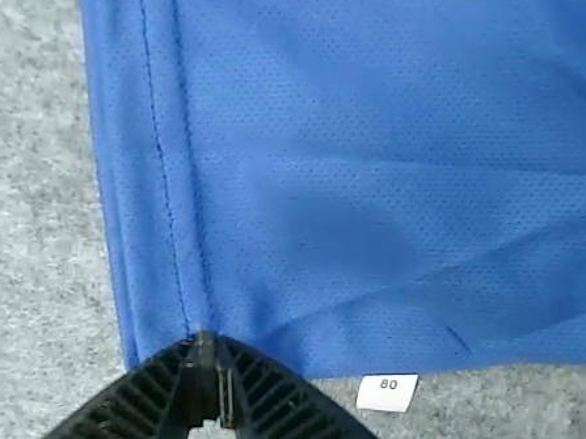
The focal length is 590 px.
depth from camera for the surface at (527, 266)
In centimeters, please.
Roughly 15.2 cm from the viewpoint.

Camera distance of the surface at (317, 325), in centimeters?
Roughly 14.9 cm from the viewpoint.

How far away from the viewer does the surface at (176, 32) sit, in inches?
About 5.3 in from the camera.

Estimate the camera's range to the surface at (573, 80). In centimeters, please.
I'd say 14.6 cm.

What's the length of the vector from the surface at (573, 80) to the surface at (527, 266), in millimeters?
Approximately 45 mm.

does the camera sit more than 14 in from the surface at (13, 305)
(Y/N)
N.

